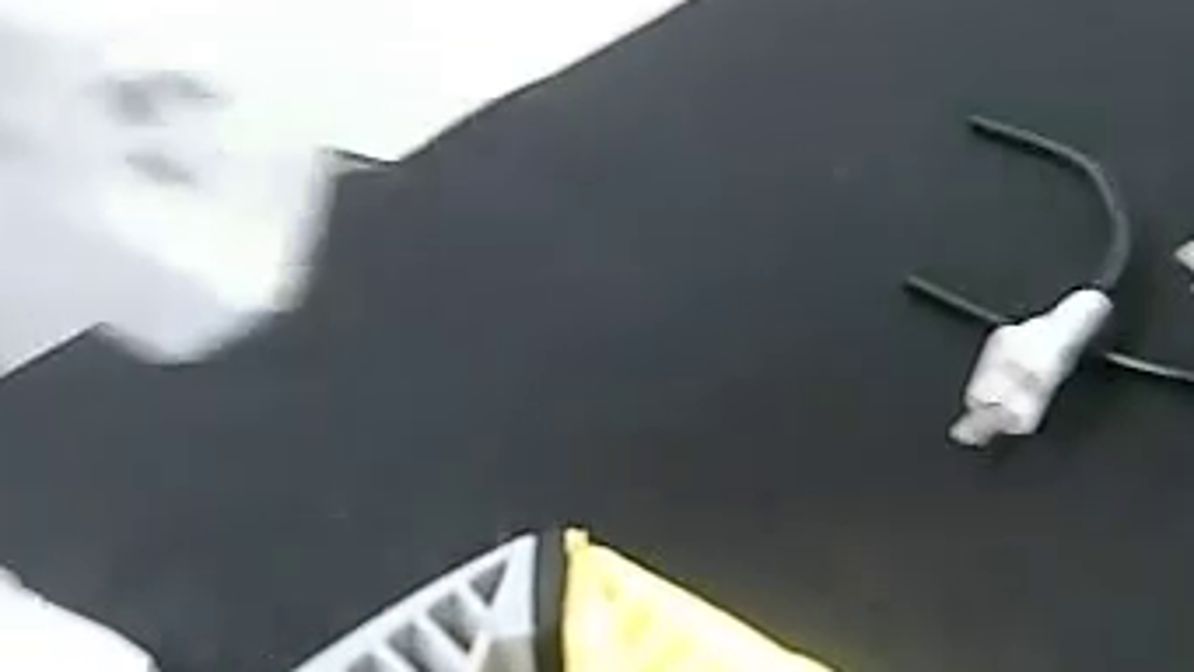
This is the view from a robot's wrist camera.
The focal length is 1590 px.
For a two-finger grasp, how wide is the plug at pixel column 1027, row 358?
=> 1.9 centimeters.
